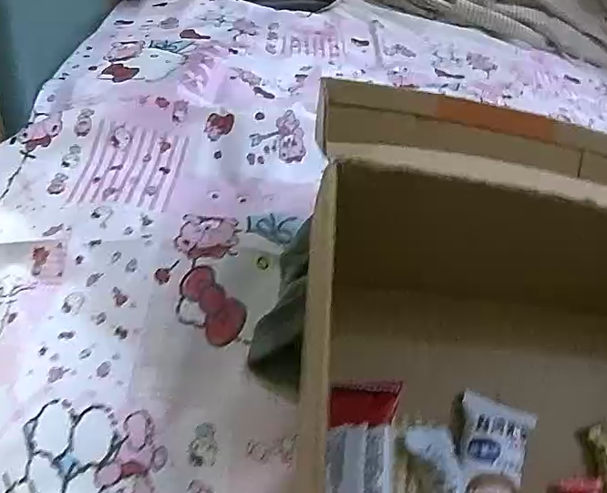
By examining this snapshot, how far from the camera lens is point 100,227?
396 mm

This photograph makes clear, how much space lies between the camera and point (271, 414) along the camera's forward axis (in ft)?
0.989

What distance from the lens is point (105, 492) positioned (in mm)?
254

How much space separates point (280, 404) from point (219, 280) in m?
0.098

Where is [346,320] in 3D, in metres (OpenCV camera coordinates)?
(0.024, 0.041, 0.311)

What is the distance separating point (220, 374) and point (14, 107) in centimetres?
32.6

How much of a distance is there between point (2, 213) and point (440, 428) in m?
0.359

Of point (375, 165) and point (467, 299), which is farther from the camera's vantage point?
point (467, 299)

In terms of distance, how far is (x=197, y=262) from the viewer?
0.372m

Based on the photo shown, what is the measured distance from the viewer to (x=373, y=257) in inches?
11.64

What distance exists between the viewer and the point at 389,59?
0.715m

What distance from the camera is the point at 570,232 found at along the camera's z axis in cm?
26.2

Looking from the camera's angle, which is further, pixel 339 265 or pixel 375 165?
pixel 339 265

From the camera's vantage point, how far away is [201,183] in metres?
0.461

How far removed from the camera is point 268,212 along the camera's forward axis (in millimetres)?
429

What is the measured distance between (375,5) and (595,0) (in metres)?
0.400

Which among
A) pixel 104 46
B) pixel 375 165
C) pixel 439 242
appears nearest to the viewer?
pixel 375 165

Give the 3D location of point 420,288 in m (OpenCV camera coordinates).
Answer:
(0.067, 0.023, 0.319)

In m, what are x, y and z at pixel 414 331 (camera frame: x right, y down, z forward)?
(0.063, 0.047, 0.311)

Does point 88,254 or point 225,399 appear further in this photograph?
point 88,254

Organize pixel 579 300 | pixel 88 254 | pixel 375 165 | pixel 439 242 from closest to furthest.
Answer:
pixel 375 165
pixel 439 242
pixel 579 300
pixel 88 254

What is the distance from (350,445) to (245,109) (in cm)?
35.7

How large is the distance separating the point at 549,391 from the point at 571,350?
0.114ft
